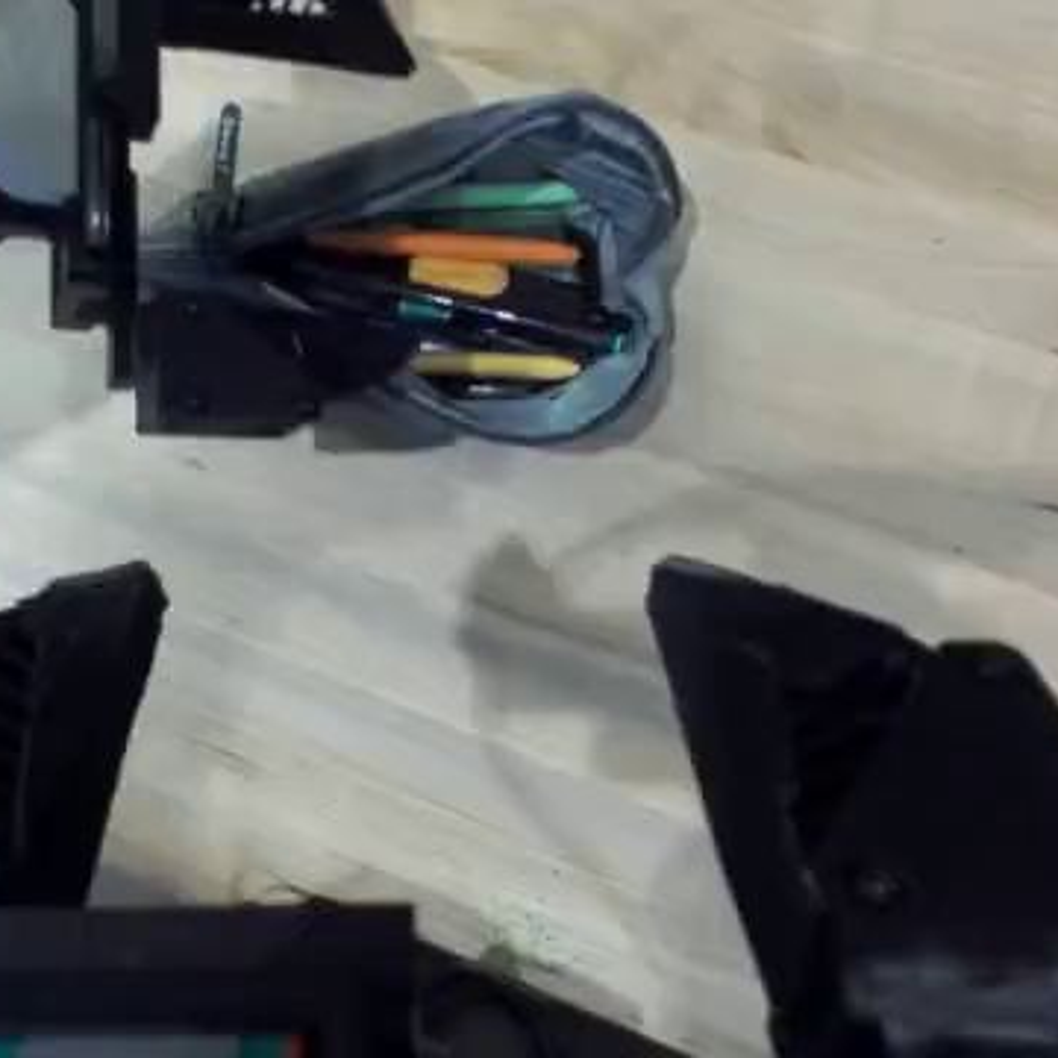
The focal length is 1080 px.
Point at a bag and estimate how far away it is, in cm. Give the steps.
Pixel: (571, 136)
Edge pixels: (382, 139), (474, 434)
Size in the image = √((474 − 382)² + (434 − 139)²) = 309 px
True size ≈ 11.9 cm
Depth = focal length × true size / size in the image = 1080 × 11.9 / 309 = 41.6 cm
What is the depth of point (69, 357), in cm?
51.8
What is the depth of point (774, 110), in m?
0.45
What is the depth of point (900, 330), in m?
0.45
